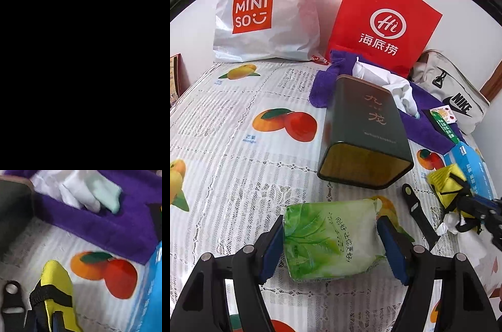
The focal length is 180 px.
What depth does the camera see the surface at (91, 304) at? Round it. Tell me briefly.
The distance between the lens and the surface at (91, 304) is 18 centimetres.

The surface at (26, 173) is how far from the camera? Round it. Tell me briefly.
Relative to the camera, the surface at (26, 173) sits at a depth of 29 centimetres.

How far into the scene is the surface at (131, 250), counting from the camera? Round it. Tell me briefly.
In this image, the depth of the surface at (131, 250) is roughly 21 centimetres.

